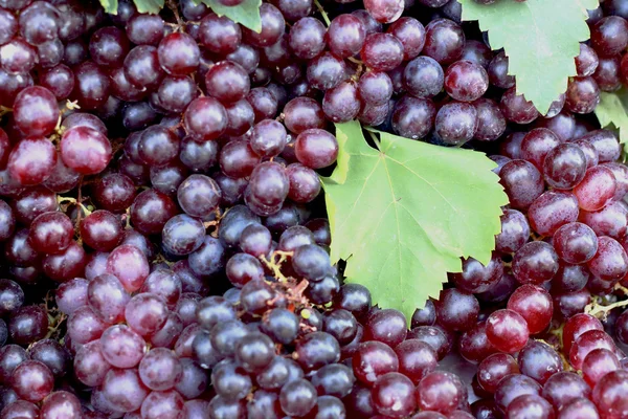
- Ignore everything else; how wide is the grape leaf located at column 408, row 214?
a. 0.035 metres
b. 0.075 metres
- b. 0.075 metres
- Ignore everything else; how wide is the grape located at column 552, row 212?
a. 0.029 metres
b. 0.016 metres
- b. 0.016 metres
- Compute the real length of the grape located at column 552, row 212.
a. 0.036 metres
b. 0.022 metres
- b. 0.022 metres
